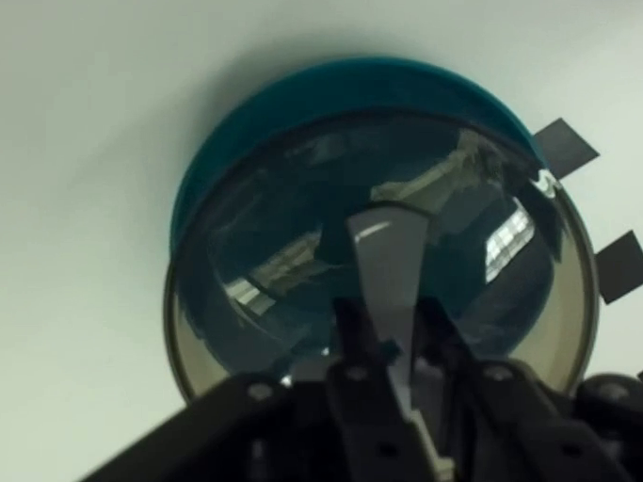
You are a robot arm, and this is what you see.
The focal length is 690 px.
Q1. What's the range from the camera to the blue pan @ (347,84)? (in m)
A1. 0.201 meters

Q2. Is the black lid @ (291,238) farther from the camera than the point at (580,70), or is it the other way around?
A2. the point at (580,70)

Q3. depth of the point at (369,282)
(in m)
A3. 0.171 meters

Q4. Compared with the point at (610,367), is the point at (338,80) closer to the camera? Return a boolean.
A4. true

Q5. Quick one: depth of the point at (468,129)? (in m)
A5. 0.179 meters

